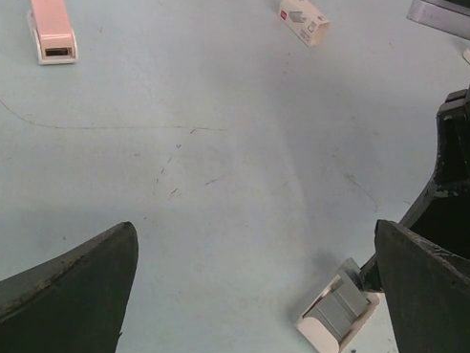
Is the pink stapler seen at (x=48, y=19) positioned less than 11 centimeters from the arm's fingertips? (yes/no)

No

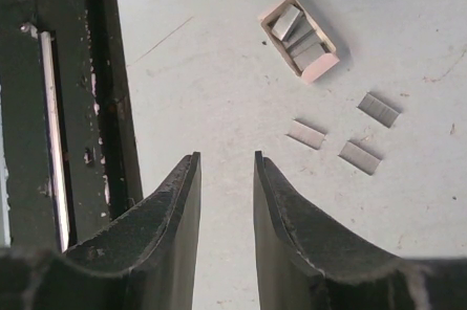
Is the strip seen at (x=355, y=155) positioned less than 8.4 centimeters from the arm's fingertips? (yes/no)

No

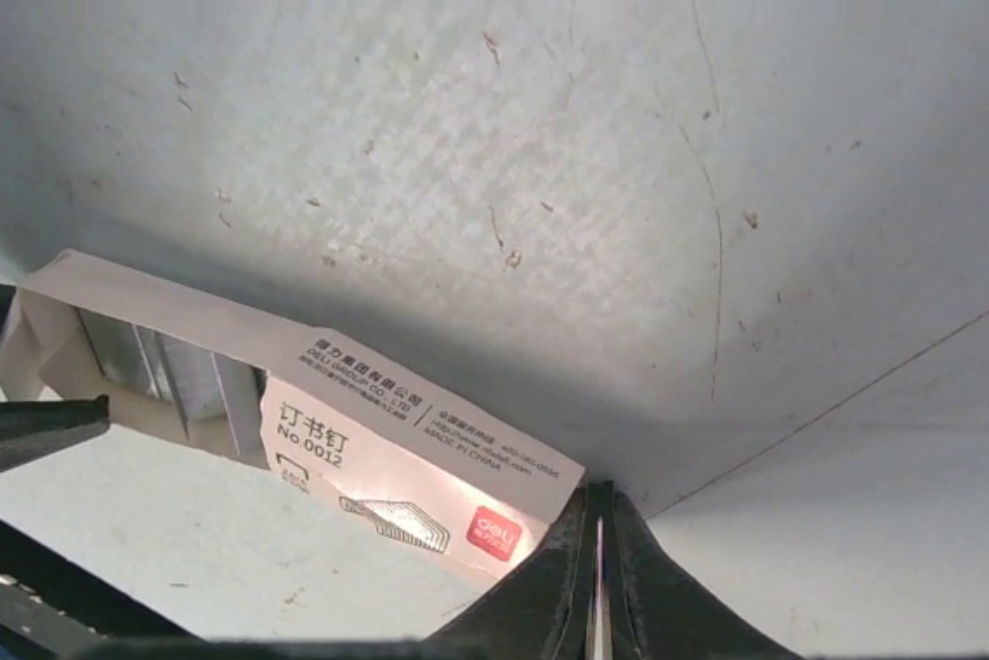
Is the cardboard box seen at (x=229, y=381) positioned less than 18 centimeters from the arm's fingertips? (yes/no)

Yes

